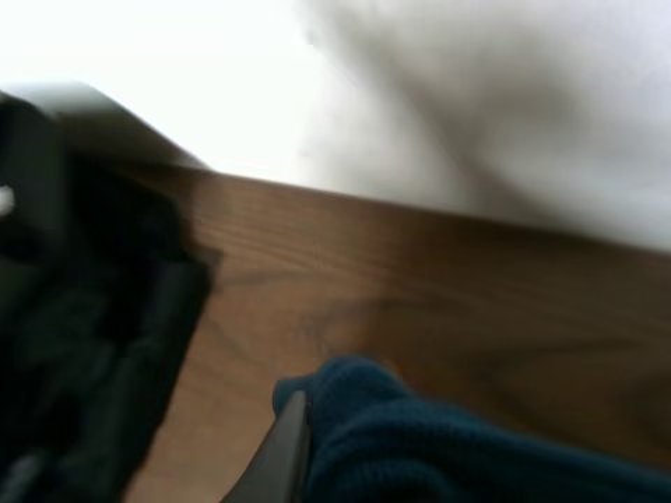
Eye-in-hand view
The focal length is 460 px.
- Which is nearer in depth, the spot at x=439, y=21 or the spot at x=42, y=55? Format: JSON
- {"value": "spot at x=439, y=21"}
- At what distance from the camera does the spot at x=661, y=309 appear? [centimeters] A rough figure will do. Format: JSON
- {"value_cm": 30}
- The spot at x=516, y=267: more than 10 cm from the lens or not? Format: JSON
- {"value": true}
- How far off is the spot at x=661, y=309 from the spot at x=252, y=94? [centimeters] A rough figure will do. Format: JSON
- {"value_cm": 29}
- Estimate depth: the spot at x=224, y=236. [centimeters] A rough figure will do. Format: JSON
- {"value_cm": 33}
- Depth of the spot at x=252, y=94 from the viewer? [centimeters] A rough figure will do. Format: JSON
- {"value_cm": 25}
